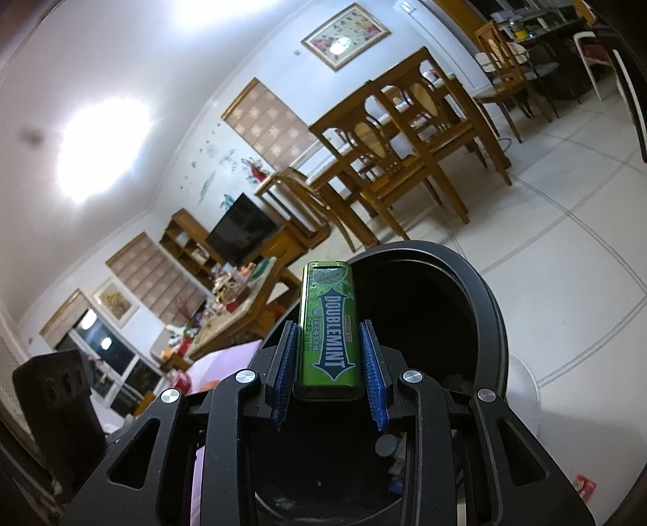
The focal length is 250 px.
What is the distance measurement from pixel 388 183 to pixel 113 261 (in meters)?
4.45

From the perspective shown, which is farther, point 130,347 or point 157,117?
point 130,347

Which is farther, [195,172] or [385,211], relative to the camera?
[195,172]

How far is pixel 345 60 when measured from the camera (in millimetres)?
2415

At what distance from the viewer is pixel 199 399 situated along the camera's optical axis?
0.234 ft

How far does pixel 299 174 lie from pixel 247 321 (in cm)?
151.3

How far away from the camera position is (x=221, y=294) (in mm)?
2496

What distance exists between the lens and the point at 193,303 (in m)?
4.14

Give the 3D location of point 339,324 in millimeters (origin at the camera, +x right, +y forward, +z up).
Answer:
(7, 113, -24)

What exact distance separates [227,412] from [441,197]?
6.936 ft

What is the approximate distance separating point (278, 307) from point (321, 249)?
3.742ft

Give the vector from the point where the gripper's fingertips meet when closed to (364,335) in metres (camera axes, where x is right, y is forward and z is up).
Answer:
(0.017, -0.022, 0.008)

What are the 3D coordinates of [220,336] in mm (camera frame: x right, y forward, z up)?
(-927, 2055, -582)

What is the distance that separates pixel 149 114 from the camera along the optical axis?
2.06 metres

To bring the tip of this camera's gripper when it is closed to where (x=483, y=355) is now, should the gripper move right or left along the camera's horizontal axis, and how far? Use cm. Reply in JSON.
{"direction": "right", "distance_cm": 7.1}

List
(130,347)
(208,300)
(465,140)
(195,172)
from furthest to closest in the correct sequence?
(208,300) → (195,172) → (130,347) → (465,140)

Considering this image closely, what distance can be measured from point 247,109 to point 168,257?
3.05 meters

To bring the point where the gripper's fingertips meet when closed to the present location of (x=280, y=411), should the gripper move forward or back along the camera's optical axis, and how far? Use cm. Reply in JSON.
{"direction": "back", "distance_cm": 5.4}

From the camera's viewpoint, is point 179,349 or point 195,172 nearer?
point 179,349

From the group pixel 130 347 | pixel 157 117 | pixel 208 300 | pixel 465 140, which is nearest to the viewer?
pixel 465 140

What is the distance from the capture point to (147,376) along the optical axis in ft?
9.57

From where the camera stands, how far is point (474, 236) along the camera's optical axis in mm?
1252

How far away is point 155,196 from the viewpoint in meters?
4.00

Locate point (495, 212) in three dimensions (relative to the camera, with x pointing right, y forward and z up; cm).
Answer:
(103.3, 122.5, 35.7)

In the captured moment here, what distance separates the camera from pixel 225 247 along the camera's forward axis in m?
3.90

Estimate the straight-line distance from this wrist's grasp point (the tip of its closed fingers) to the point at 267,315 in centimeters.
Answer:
197.2
